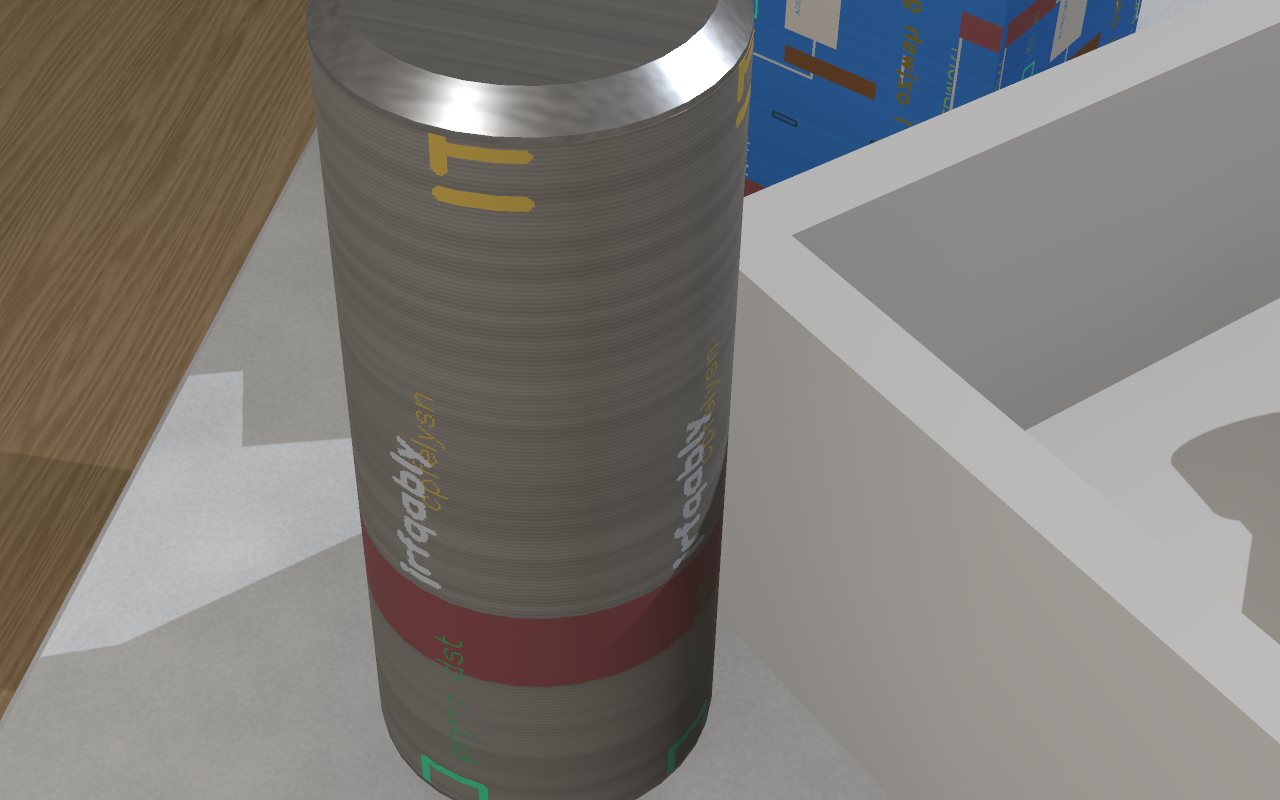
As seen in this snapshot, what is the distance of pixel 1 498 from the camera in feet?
4.500

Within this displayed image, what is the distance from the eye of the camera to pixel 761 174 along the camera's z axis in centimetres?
42.0

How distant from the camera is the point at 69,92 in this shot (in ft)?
5.651

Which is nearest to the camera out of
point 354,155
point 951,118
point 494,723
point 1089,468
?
point 354,155

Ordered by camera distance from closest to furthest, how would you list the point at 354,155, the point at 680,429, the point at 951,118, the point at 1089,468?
1. the point at 354,155
2. the point at 680,429
3. the point at 951,118
4. the point at 1089,468

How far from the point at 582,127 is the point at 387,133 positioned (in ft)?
0.074

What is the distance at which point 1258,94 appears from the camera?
35.3 cm

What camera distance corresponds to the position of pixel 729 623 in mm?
341

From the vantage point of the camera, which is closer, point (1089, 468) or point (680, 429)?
point (680, 429)

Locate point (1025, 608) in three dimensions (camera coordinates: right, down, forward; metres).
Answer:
(0.050, 0.027, 0.265)

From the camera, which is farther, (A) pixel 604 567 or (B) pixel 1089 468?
(B) pixel 1089 468

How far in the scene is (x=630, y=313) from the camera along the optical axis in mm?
243

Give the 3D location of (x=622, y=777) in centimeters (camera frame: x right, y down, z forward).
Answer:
(-0.3, 5.7, 30.5)

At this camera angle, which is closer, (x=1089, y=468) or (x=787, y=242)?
(x=787, y=242)

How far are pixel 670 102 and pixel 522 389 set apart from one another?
42mm

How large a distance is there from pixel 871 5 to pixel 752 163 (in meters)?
0.053

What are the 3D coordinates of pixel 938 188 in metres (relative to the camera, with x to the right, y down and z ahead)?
(0.046, -0.033, 0.314)

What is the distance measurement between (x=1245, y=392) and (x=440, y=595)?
178mm

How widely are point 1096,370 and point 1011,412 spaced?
0.021 meters

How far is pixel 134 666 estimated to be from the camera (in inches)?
13.13

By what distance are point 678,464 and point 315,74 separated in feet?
0.230

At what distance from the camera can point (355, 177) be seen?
0.237 metres

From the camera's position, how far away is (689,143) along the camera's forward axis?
0.232m
